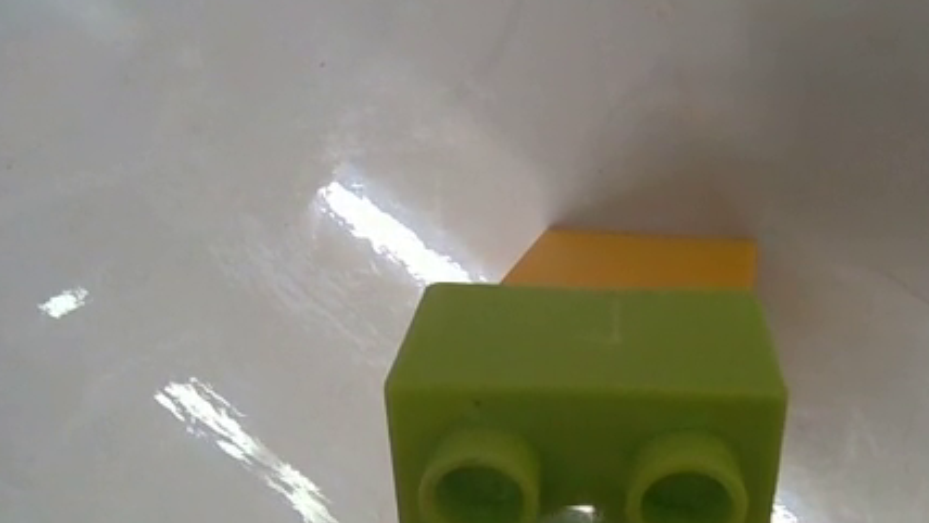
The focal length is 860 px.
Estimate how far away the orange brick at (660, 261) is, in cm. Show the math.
Physical span ≈ 3.3 cm
Endpoints: (523, 256), (757, 266)
Span in pixels = sqrt((757 - 523)^2 + (266 - 256)^2) = 234 px
Distance = focal length * physical span / span in pixels = 860 * 3.3 / 234 = 12.1 cm
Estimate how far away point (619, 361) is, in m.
0.072
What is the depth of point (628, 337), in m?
0.076
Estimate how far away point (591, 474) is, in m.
0.071
